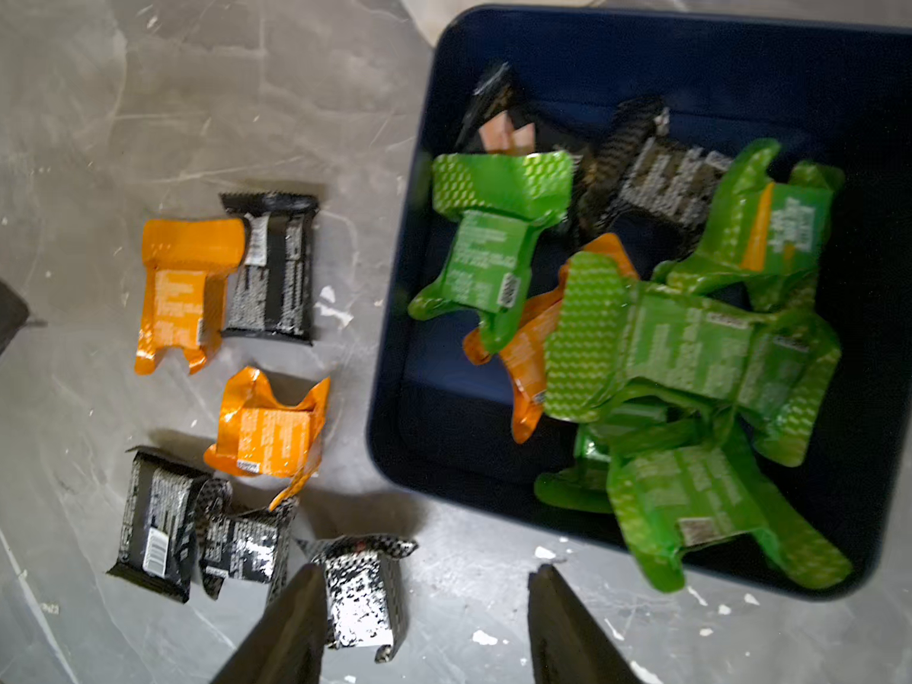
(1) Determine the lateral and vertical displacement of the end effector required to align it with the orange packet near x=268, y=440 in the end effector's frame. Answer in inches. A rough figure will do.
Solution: Left by 3 in, then down by 2 in.
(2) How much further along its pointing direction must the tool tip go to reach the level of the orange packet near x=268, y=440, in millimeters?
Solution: 112 mm.
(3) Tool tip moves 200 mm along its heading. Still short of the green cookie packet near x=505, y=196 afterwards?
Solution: No.
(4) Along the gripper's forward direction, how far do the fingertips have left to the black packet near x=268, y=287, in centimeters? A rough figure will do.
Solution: 15 cm.
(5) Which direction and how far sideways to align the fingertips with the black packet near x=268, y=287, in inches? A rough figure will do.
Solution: Left by 3 in.
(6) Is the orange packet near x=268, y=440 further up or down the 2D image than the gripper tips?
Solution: Up.
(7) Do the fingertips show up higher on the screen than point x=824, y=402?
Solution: No.
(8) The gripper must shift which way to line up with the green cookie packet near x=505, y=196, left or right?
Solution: Right.
